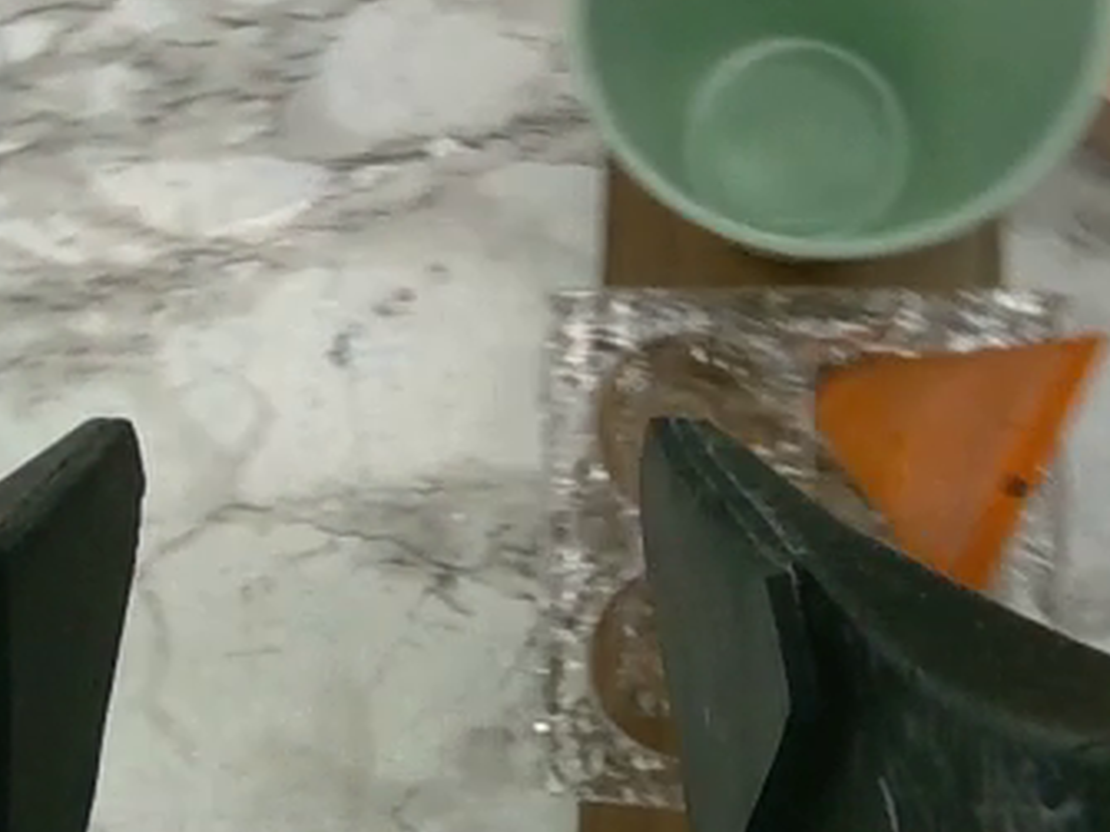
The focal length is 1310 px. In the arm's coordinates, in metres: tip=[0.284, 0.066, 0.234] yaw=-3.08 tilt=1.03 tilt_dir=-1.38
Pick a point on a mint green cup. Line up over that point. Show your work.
Mint green cup: at (846, 31)
Spot straight below the gripper: (535, 444)
Gap right in the image ≈ 0.070 m
Gap up in the image ≈ 0.100 m
Image right, in the arm's axes = (cos(yaw), sin(yaw)) = (cos(-3.08), sin(-3.08)) = (-0.998, -0.062)
Image up, in the arm's axes = (-sin(yaw), cos(yaw)) = (0.062, -0.998)
Move = gap right * image right + gap up * image up = 0.070 * (-0.998, -0.062) + 0.100 * (0.062, -0.998) = (-0.064, -0.104) m
New position = tip + move = (0.284, 0.066) + (-0.064, -0.104) = (0.220, -0.038) m
Distance to move = sqrt((-0.064)^2 + (-0.104)^2) = 0.122 m
Lined up before the move (within 0.02 m)? 0.122 >= 0.02, so no
